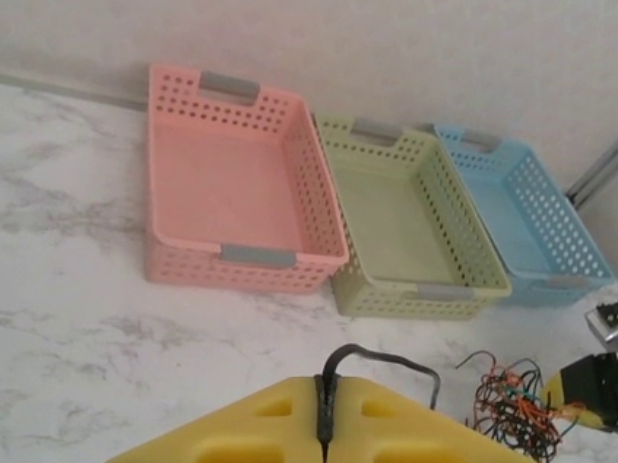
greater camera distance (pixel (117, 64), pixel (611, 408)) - Pixel (117, 64).
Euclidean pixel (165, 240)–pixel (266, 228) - 0.191 m.
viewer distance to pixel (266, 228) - 0.711 m.
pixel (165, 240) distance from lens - 0.539 m.
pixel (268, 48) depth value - 0.764 m.
